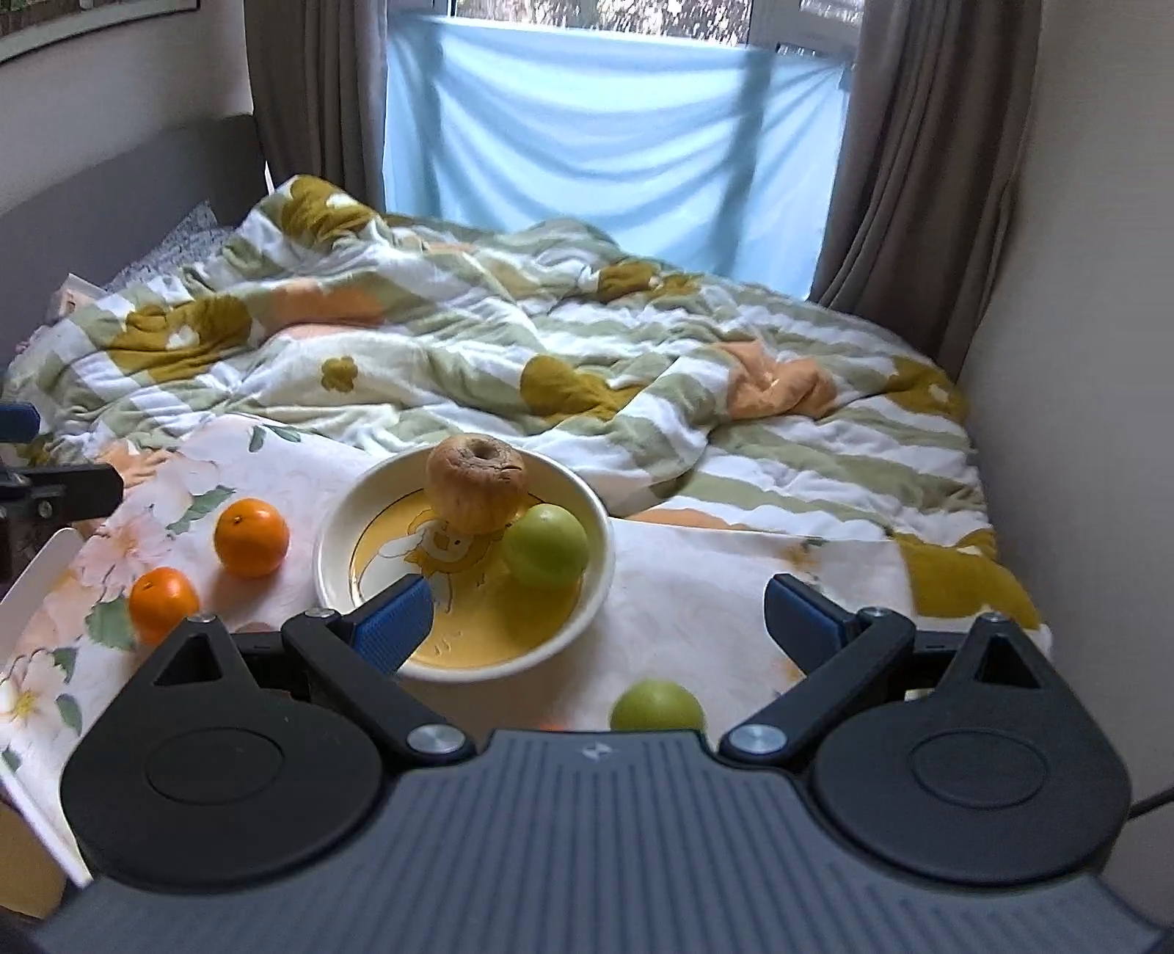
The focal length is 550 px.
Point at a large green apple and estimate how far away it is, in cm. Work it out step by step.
Position in the image: (544, 544)
Edge pixels: (519, 518), (575, 581)
Size in pixels = sqrt((575 - 519)^2 + (581 - 518)^2) = 84 px
True size: about 5.3 cm
Depth = focal length * true size / size in pixels = 550 * 5.3 / 84 = 34.7 cm
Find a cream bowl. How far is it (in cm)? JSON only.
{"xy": [389, 481], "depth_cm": 39.0}
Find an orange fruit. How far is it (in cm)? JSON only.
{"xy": [250, 538], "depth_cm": 31.4}
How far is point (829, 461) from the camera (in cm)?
78.1
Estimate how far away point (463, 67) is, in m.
1.252
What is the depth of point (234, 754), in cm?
4.6
